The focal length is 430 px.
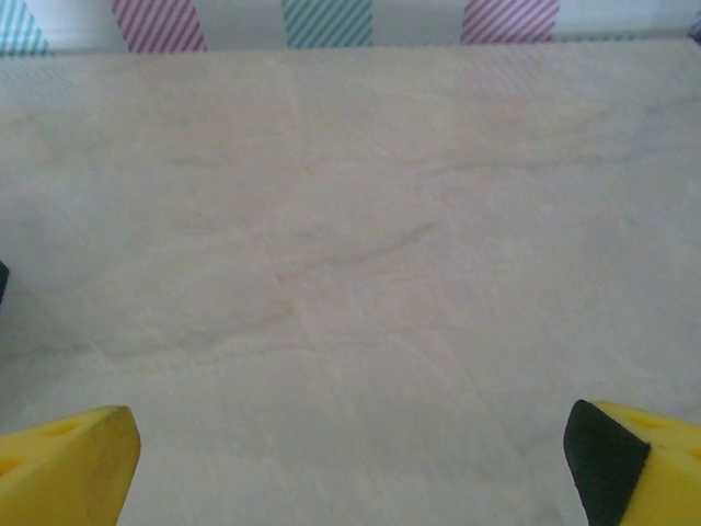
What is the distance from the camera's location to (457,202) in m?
0.262

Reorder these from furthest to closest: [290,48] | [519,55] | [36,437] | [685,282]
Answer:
[290,48], [519,55], [685,282], [36,437]

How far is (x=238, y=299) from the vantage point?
0.734 ft

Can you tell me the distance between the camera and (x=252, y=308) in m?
0.219

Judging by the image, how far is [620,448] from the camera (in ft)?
0.249

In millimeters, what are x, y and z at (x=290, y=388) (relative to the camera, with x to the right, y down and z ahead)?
(-24, 55, 190)

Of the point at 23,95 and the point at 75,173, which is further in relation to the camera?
the point at 23,95

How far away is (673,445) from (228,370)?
16.7 centimetres

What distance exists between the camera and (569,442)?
9.3 centimetres

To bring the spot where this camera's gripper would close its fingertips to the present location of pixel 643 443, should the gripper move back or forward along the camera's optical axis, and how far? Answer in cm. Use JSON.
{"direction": "back", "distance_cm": 2.2}

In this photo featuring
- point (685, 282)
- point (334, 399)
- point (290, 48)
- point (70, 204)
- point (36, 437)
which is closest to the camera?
point (36, 437)

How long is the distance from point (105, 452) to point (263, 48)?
45.2cm

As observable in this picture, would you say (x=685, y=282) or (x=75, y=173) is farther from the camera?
(x=75, y=173)

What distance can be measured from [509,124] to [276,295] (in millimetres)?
215

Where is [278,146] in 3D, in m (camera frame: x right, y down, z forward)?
(-0.048, -0.086, 0.313)

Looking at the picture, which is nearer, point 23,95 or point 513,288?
point 513,288

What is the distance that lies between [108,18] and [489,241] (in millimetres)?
446

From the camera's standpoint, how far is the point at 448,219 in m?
0.252

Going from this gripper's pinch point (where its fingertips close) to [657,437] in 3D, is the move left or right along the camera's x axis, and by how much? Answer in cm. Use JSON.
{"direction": "right", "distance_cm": 5.1}

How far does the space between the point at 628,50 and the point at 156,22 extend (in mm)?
452

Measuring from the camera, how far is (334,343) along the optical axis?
0.667ft

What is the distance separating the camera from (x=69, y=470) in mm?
73

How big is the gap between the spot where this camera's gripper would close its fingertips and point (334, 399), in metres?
0.096

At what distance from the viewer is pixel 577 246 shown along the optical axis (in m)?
0.234

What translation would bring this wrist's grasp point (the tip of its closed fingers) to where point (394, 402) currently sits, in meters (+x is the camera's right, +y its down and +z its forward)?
(0.020, 0.024, 0.090)

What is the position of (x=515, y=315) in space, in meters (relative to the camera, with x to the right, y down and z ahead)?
(0.082, 0.024, 0.207)

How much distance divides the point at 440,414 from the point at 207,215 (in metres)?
0.180
